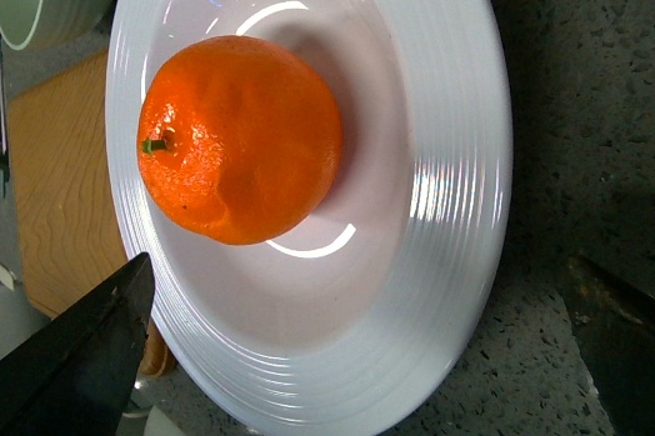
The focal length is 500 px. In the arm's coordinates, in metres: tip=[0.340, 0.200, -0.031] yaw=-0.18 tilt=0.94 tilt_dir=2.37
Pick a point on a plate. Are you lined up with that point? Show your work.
Plate: at (321, 330)
Going straight down, the gripper lands at: (448, 240)
Gap right in the image ≈ -0.054 m
Gap up in the image ≈ -0.043 m
Image right, in the arm's axes = (cos(yaw), sin(yaw)) = (cos(-0.18), sin(-0.18)) = (0.984, -0.179)
Image up, in the arm's axes = (-sin(yaw), cos(yaw)) = (0.179, 0.984)
Move = gap right * image right + gap up * image up = -0.054 * (0.984, -0.179) + (-0.043) * (0.179, 0.984) = (-0.061, -0.033) m
Goal = tip + move = (0.340, 0.200) + (-0.061, -0.033) = (0.279, 0.167) m
Length of the move = sqrt((-0.061)^2 + (-0.033)^2) = 0.069 m
Lined up (within 0.02 m)? 0.069 >= 0.02, so no
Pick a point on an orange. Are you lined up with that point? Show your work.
Orange: at (240, 130)
Going straight down, the gripper lands at: (448, 240)
Gap right in the image ≈ -0.056 m
Gap up in the image ≈ 0.025 m
Image right, in the arm's axes = (cos(yaw), sin(yaw)) = (cos(-0.18), sin(-0.18)) = (0.984, -0.179)
Image up, in the arm's axes = (-sin(yaw), cos(yaw)) = (0.179, 0.984)
Move = gap right * image right + gap up * image up = -0.056 * (0.984, -0.179) + 0.025 * (0.179, 0.984) = (-0.051, 0.035) m
Goal = tip + move = (0.340, 0.200) + (-0.051, 0.035) = (0.289, 0.235) m
Length of the move = sqrt((-0.051)^2 + 0.035^2) = 0.062 m
Lined up (within 0.02 m)? 0.062 >= 0.02, so no
